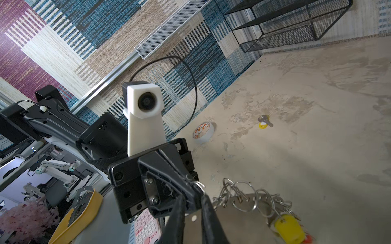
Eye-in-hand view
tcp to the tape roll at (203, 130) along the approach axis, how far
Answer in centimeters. 39.2 centimeters forward.
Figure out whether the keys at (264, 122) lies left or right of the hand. Right.
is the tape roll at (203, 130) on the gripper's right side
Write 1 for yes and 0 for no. 1
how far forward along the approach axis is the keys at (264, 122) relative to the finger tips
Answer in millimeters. Approximately 279 millimeters.
